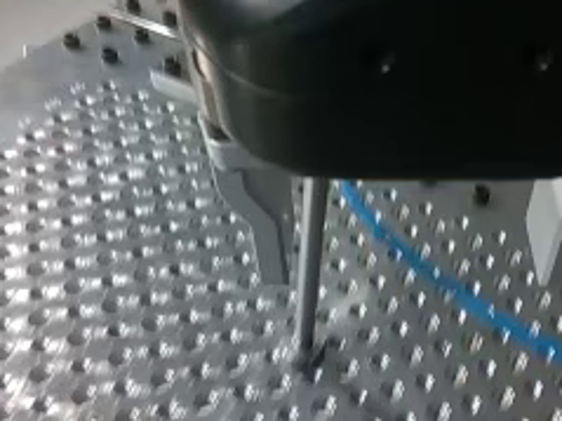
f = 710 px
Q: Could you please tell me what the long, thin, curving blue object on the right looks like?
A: A blue cable or tube
Q: Depth reading at the post located at (306, 274), in centimeters? Digits only.
A: 25.9
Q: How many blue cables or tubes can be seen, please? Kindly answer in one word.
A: One
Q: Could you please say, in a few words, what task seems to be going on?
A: Positioning a gripper around an upright metal rod
